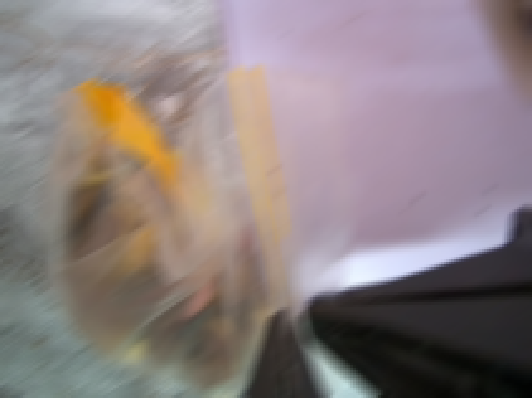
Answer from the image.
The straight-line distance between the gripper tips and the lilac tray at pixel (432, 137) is 15 cm.
